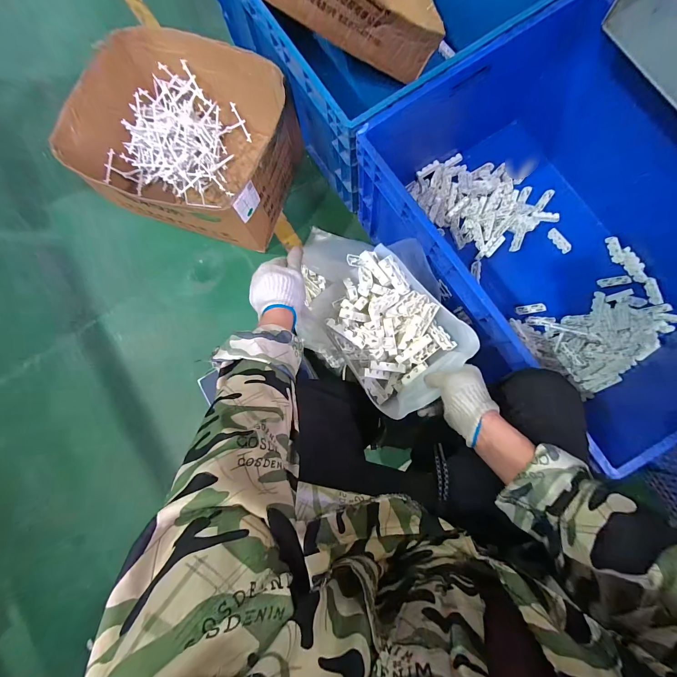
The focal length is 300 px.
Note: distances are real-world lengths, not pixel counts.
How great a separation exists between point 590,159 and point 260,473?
3.850ft

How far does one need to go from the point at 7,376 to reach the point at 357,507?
4.347 ft

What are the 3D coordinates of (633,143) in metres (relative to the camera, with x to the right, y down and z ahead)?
(0.748, -0.493, 0.763)

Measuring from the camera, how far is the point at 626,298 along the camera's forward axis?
2.797 feet

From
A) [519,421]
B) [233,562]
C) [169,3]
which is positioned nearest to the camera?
[233,562]

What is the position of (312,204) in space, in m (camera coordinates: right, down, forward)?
(-0.084, -0.438, 0.986)

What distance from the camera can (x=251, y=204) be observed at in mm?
783

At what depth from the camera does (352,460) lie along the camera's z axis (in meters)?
0.493

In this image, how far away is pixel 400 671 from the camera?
0.653 feet

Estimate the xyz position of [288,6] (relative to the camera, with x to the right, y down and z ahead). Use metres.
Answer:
(-0.120, -0.793, 0.719)

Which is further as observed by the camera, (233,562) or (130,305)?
(130,305)

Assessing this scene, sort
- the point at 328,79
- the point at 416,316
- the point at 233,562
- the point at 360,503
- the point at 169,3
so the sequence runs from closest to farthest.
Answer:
the point at 233,562 → the point at 360,503 → the point at 416,316 → the point at 328,79 → the point at 169,3

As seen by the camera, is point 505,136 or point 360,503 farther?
point 505,136

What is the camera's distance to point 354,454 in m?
0.498

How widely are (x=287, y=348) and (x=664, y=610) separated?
1.458 feet

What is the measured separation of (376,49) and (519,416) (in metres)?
1.008

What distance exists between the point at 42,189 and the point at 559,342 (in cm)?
170.6

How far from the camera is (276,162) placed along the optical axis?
0.829 meters

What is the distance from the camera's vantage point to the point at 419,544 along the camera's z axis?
413 mm

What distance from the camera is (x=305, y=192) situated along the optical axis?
0.985 m

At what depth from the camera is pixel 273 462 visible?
0.934ft

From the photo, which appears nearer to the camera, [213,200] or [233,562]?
[233,562]

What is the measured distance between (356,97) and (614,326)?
1.071 metres
